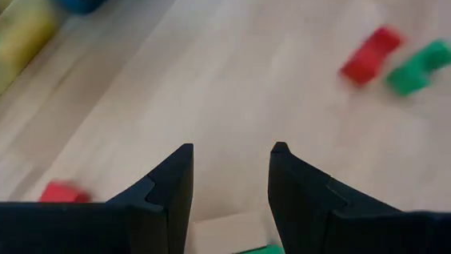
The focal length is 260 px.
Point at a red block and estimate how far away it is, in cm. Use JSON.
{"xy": [59, 192], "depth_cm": 21.8}
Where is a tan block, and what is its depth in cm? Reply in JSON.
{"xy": [225, 230], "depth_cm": 21.3}
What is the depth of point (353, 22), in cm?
31.9
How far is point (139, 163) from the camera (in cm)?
25.7
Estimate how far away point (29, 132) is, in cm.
26.3
